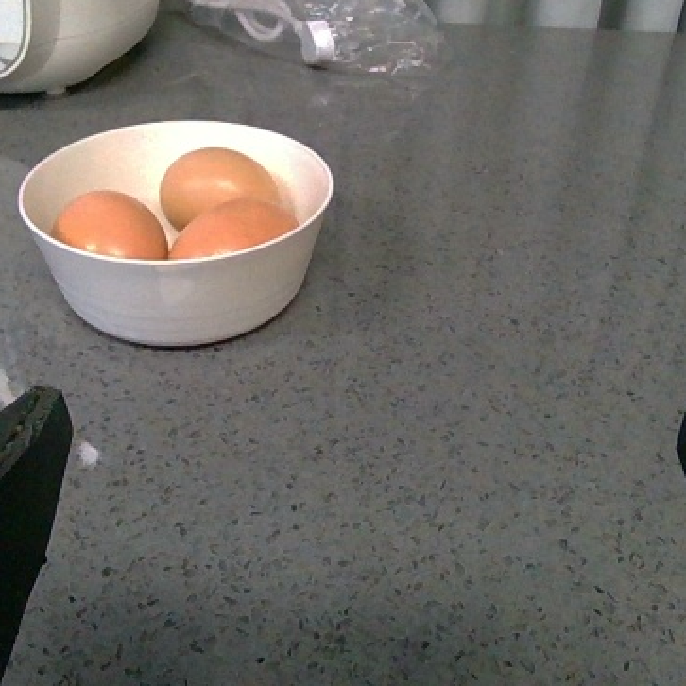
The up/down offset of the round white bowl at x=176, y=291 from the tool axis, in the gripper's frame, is 7.1 cm down.
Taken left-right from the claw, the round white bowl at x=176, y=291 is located 5.0 cm left.
